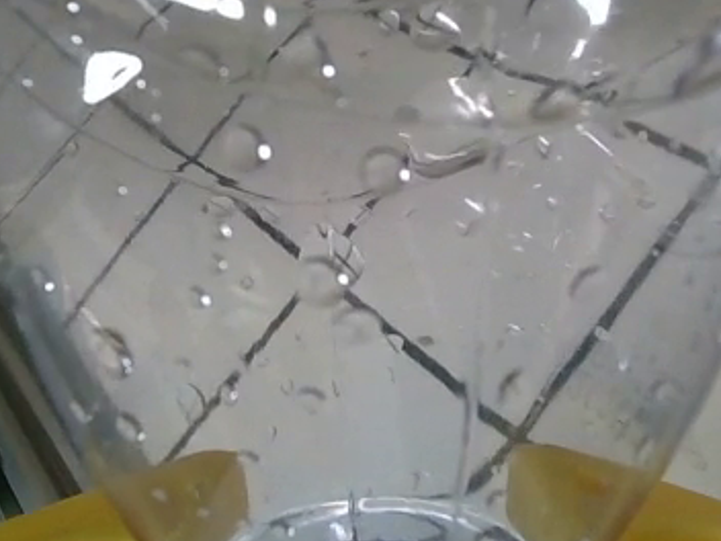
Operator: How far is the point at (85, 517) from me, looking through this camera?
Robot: It's 76 mm away.
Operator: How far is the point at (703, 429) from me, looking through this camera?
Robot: It's 211 mm away.
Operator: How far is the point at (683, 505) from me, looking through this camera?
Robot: It's 77 mm away.
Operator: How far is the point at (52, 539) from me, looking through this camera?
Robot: It's 73 mm away.
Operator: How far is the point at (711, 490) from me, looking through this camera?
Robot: It's 205 mm away.
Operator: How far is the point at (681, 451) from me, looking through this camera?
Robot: It's 212 mm away.
